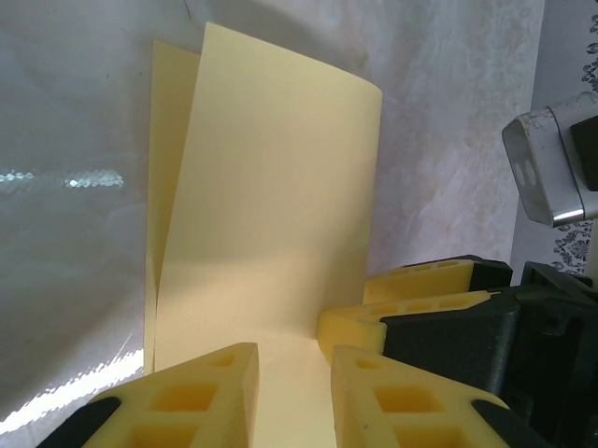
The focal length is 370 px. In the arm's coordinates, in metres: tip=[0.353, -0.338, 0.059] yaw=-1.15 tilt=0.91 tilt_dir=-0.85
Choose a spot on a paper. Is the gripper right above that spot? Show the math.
Paper: pixel (268, 232)
Going straight down, the gripper lands at: (196, 314)
Error right in the image ≈ 0.029 m
Error up in the image ≈ 0.023 m
Image right, in the arm's axes = (cos(yaw), sin(yaw)) = (cos(-1.15), sin(-1.15)) = (0.408, -0.913)
Image up, in the arm's axes = (-sin(yaw), cos(yaw)) = (0.913, 0.408)
Move = error right × image right + error up × image up = 0.029 × (0.408, -0.913) + 0.023 × (0.913, 0.408) = (0.033, -0.017) m
New position = tip + move = (0.353, -0.338) + (0.033, -0.017) = (0.386, -0.355) m
Distance to move = √(0.033² + (-0.017)²) = 0.037 m
Lined up (within 0.02 m)? 0.037 ≥ 0.02, so no
